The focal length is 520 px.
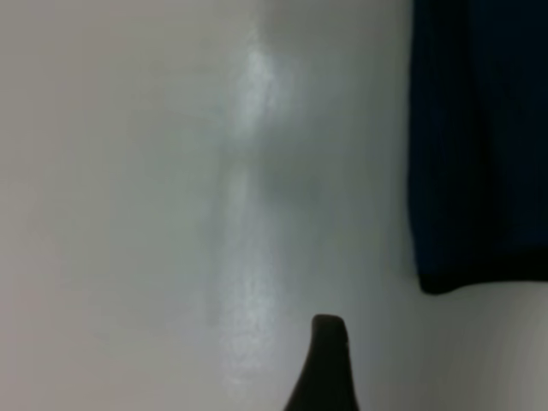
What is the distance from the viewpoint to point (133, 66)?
0.603 feet

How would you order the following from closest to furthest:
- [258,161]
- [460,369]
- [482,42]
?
1. [482,42]
2. [258,161]
3. [460,369]

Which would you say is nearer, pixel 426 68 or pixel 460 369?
pixel 426 68

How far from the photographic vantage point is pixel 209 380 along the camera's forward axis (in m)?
0.215

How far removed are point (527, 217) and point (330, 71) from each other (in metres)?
0.084

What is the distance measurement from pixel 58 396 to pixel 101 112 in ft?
0.390

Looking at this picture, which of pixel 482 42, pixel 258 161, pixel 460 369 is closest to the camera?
pixel 482 42

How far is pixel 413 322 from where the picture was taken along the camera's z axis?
207mm

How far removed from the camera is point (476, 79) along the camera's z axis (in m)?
0.173

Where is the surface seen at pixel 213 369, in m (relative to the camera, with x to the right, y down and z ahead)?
(-0.023, 0.065, 0.213)

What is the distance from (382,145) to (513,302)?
81 mm

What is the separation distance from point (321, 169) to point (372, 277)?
48 millimetres

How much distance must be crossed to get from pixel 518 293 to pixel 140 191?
150mm

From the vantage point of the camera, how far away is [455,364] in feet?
0.694

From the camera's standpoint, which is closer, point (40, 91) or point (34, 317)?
point (40, 91)

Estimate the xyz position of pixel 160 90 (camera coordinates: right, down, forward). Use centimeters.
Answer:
(-3.9, -4.3, 18.6)

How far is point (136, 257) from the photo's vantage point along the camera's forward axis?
201 mm

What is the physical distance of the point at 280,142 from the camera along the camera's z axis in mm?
190

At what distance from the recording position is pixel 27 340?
0.210m

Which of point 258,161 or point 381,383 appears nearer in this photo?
point 258,161

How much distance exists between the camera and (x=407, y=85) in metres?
0.184

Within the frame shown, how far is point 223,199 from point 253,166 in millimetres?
17

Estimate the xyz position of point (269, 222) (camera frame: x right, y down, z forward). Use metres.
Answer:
(0.000, 0.005, 0.197)
